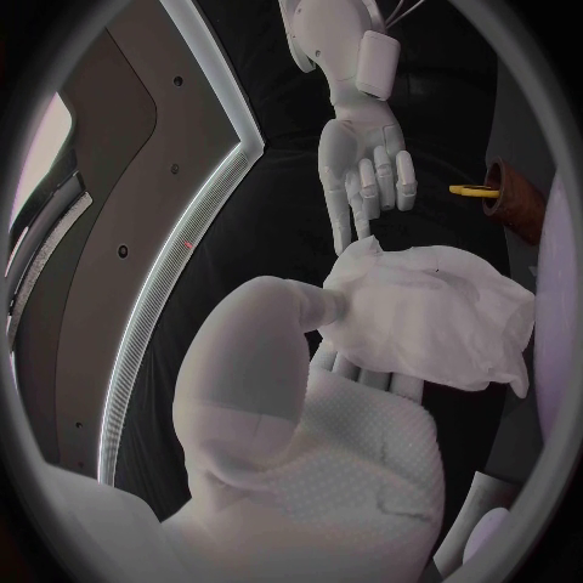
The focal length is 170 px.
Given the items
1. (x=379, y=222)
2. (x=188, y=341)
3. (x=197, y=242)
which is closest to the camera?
(x=379, y=222)

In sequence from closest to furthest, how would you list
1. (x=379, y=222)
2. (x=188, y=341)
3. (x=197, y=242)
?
1. (x=379, y=222)
2. (x=188, y=341)
3. (x=197, y=242)

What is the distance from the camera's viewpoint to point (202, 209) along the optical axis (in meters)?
1.119

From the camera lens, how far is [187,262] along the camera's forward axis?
3.774 ft

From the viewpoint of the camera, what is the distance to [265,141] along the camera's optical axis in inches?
49.24

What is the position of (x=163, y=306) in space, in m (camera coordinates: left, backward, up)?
(1.042, -1.084, -0.091)

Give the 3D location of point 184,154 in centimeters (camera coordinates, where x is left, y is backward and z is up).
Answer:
(80.1, -89.4, 81.1)

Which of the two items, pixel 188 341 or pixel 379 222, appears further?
pixel 188 341

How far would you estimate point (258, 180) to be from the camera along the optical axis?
3.723 feet

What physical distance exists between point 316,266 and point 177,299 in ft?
3.367

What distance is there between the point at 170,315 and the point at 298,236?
1.039m

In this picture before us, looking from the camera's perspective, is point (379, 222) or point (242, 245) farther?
point (242, 245)

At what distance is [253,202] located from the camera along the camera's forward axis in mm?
1055

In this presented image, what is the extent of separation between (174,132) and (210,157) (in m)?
0.332

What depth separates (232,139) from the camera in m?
1.093

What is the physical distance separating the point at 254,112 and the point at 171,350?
1.650m

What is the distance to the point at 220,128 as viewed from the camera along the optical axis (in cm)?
99.1

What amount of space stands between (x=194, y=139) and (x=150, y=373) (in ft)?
4.845

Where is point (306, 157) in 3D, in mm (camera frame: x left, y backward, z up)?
(-96, -1009, 761)

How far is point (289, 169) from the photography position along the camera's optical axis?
3.368ft

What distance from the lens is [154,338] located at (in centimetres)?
103.2

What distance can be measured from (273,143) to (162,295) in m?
1.402
